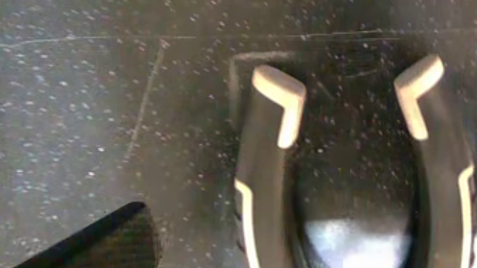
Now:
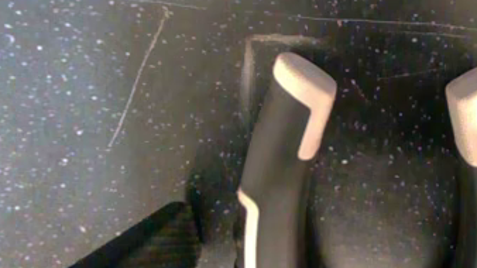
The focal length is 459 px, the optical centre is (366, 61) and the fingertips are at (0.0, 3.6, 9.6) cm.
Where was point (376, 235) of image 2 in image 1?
[354, 210]
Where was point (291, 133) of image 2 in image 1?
[271, 129]
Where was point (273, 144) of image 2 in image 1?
[257, 141]
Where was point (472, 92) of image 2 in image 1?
[409, 80]
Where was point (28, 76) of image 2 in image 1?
[56, 107]
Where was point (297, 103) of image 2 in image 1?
[273, 105]
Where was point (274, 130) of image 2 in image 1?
[257, 129]
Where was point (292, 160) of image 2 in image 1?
[274, 151]
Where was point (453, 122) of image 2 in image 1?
[401, 107]
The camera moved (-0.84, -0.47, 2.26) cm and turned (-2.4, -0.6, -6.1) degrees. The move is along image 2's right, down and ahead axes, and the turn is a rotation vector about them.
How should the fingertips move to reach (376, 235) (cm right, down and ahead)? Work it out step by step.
In image 1: (354, 210)
Lens distortion: small
Without the rotation = (354, 210) rotated by (2.4, 0.6, 6.1) degrees = (344, 187)
Shift in y = 187 − 235 = -48 px
Pixels from centre = 187 − 61 = 126 px
Depth = (focal length × move down − pixels from centre × move ahead) / shift = (459 × (-0.47) − 126 × 2.26) / (-48) = (-215.73 − 284.76) / (-48) = -500.49 / (-48) = 10.4 cm
Right of the camera = (x − centre x) × depth / focal length = (376 − 366) × 10.4 / 459 = 0.2 cm
Down from the camera = (y − centre y) × depth / focal length = (235 − 61) × 10.4 / 459 = 3.9 cm
Offset = (right, down, depth) − fingertips = (0.2, 3.9, 10.4) − (0.0, 3.6, 9.6) = (0.2, 0.3, 0.8) cm
Between the fingers? maybe
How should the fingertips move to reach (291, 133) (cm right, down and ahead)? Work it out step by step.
In image 1: (271, 129)
Lens distortion: small
Without the rotation = (271, 129) rotated by (2.4, 0.6, 6.1) degrees = (271, 99)
Shift in y = 99 − 133 = -34 px
Pixels from centre = 99 − 61 = 38 px
Depth = (focal length × move down − pixels from centre × move ahead) / shift = (459 × (-0.47) − 38 × 2.26) / (-34) = (-215.73 − 85.88) / (-34) = -301.61 / (-34) = 8.9 cm
Right of the camera = (x − centre x) × depth / focal length = (291 − 366) × 8.9 / 459 = -1.5 cm
Down from the camera = (y − centre y) × depth / focal length = (133 − 61) × 8.9 / 459 = 1.4 cm
Offset = (right, down, depth) − fingertips = (-1.5, 1.4, 8.9) − (0.0, 3.6, 9.6) = (-1.5, -2.2, -0.7) cm
Between the fingers? no
